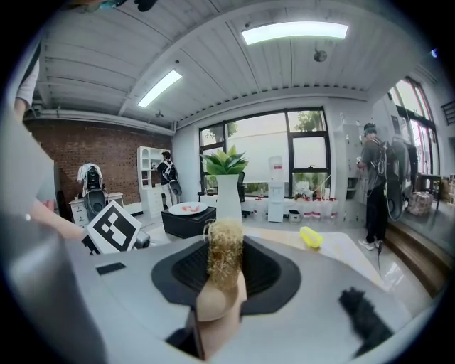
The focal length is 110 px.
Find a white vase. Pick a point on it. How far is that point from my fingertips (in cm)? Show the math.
Where the fingertips would meet: at (223, 233), depth ≈ 10.7 cm
White vase: at (228, 201), depth ≈ 35.1 cm
Ahead = object depth - fingertip depth = 35.1 - 10.7 = 24.4 cm
Right of the fingertips ≈ 0.3 cm
Down from the fingertips ≈ 0.8 cm
Total distance = sqrt(ahead^2 + right^2 + down^2) = sqrt(24.4^2 + 0.3^2 + 0.8^2) = 24.4 cm
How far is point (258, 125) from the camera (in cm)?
270.4
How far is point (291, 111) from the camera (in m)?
2.261
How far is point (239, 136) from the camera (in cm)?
296.0
